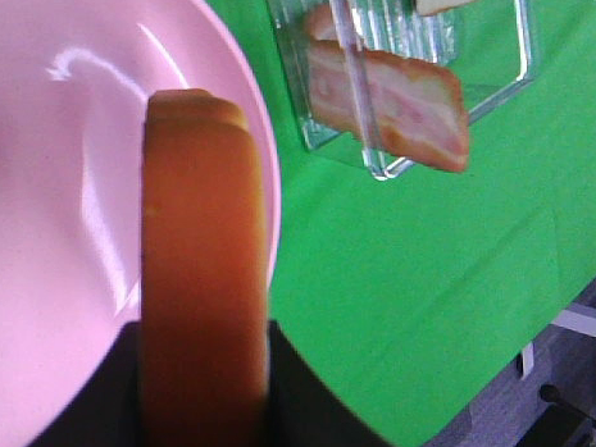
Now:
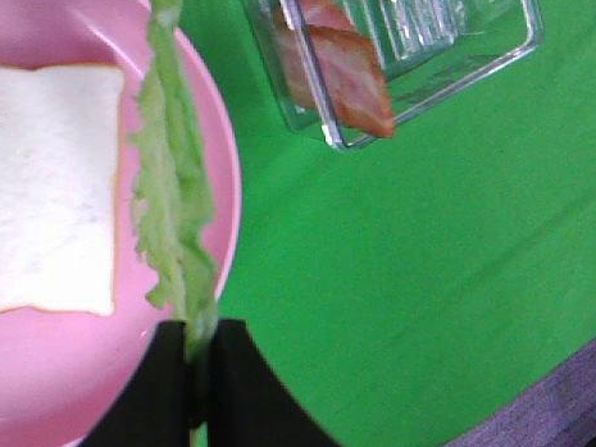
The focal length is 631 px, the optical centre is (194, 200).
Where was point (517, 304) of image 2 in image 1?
[473, 317]
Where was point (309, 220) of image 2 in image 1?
[316, 241]
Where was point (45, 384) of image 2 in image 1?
hidden
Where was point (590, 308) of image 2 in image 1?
[525, 318]
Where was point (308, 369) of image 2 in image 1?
hidden
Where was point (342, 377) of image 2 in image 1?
hidden
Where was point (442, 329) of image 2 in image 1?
[416, 345]
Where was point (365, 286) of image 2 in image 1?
[358, 306]
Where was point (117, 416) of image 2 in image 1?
on the gripper
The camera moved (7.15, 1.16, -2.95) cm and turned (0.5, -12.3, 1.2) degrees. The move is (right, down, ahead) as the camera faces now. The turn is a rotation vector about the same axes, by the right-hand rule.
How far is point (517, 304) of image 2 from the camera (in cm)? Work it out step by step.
In image 1: (473, 317)
Lens distortion: small
Corrected for the turn = (473, 317) rotated by (-0.5, 12.3, -1.2) degrees = (659, 331)
Shift in x = 659 - 517 = 142 px
Pixels from centre = 659 - 194 = 465 px
Depth = (focal length × move right - pixels from centre × move ahead) / shift = (631 × 7.15 - 465 × (-2.95)) / 142 = (4511.65 - (-1371.75)) / 142 = 5883.4 / 142 = 41.4 cm
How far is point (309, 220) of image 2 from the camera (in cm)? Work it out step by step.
In image 1: (316, 241)
Lens distortion: small
Corrected for the turn = (316, 241) rotated by (-0.5, 12.3, -1.2) degrees = (466, 245)
Shift in x = 466 - 309 = 157 px
Pixels from centre = 466 - 194 = 272 px
Depth = (focal length × move right - pixels from centre × move ahead) / shift = (631 × 7.15 - 272 × (-2.95)) / 157 = (4511.65 - (-802.4)) / 157 = 5314.05 / 157 = 33.8 cm
